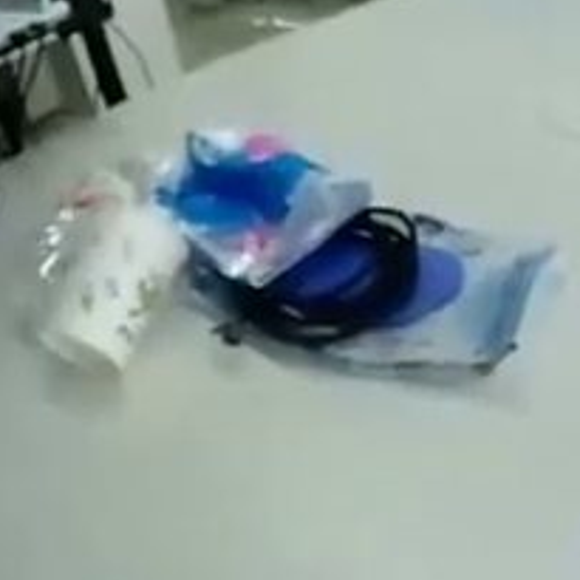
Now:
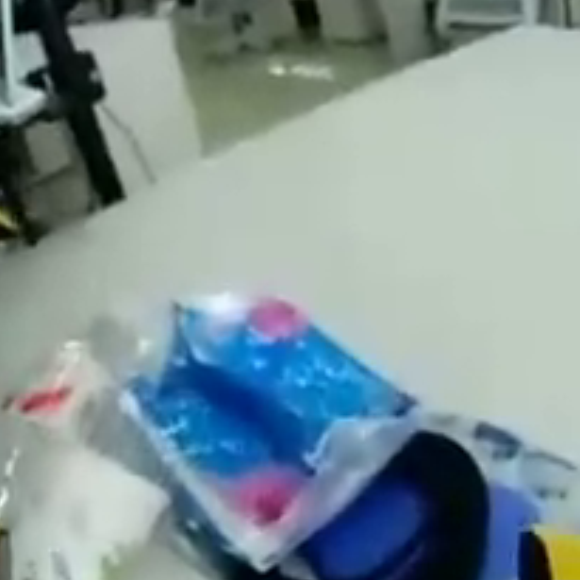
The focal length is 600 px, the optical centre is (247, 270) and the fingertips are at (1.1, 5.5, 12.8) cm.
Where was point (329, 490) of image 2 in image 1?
[302, 231]
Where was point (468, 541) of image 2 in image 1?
[404, 270]
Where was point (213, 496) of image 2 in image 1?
[218, 247]
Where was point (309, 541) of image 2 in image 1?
[289, 270]
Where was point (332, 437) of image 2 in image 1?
[305, 187]
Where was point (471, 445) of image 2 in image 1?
[410, 228]
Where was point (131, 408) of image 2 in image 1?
[155, 207]
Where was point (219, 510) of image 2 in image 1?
[223, 254]
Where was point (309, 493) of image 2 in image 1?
[287, 232]
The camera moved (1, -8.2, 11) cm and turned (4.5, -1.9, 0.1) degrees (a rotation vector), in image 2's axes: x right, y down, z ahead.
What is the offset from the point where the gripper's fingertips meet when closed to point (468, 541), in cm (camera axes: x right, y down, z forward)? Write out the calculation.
Same point in image 1: (404, 270)
Lens distortion: too large to triangulate
Depth by eye ≈ 20.9 cm
Right of the camera ≈ 8.8 cm
Down from the camera ≈ 10.8 cm
Offset = (right, down, depth) − fingertips = (8.8, 10.8, 20.9) − (1.1, 5.5, 12.8) = (7.7, 5.3, 8.1) cm
Would the fingertips close on that exact spot? no
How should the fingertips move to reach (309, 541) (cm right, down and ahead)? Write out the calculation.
Same point in image 1: (289, 270)
Lens distortion: too large to triangulate
Depth by eye ≈ 23.0 cm
Right of the camera ≈ 2.6 cm
Down from the camera ≈ 11.3 cm
Offset = (right, down, depth) − fingertips = (2.6, 11.3, 23.0) − (1.1, 5.5, 12.8) = (1.5, 5.8, 10.2) cm
Would the fingertips close on that exact spot? no
